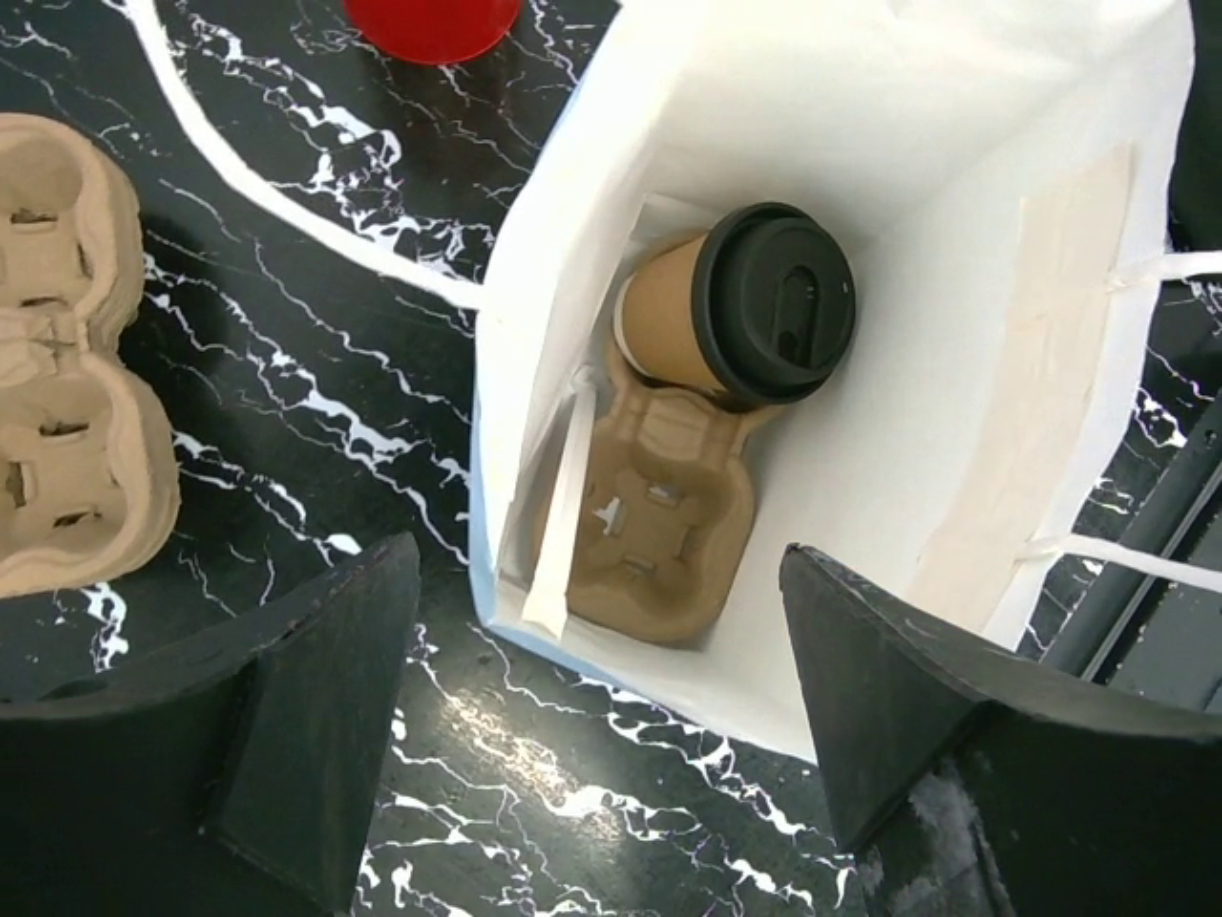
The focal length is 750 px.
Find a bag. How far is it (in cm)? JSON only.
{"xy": [982, 148], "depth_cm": 25.9}
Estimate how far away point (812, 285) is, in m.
0.328
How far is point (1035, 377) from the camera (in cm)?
20.4
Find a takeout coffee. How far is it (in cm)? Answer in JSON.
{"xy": [745, 314], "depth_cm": 30.7}
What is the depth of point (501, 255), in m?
0.159
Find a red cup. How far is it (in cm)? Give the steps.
Position in the image: (413, 29)
Opposite edges: (361, 32), (506, 32)
Size in pixels = 506 - 361 = 145 px
True size ≈ 8.2 cm
Distance from the camera = focal length * true size / size in pixels = 750 * 8.2 / 145 = 42.4 cm
